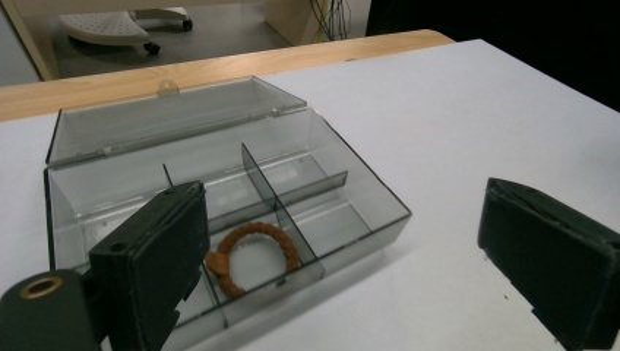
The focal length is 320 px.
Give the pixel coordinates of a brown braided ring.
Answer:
(252, 253)

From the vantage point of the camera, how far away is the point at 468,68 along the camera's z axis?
0.457 metres

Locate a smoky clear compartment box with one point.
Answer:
(344, 182)

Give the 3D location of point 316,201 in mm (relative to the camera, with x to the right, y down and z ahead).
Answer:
(5, 19, 242)

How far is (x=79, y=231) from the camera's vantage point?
0.200m

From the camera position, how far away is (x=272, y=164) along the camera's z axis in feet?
0.882

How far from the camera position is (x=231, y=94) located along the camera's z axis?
0.322m

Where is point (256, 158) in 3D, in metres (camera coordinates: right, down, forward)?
(-0.045, -0.014, 0.267)

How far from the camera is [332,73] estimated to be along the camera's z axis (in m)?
0.391

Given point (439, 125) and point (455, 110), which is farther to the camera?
point (455, 110)

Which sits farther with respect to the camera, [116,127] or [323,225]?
[116,127]

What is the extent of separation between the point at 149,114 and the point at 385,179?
0.217 m

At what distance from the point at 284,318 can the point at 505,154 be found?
10.94 inches

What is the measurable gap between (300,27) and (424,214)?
171.5 cm

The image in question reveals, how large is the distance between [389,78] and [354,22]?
150.6cm

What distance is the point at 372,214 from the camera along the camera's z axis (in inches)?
8.95

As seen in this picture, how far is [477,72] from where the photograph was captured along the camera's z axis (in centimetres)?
45.1

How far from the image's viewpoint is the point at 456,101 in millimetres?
385

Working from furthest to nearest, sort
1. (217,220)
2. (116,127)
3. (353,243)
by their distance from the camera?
(116,127) → (217,220) → (353,243)
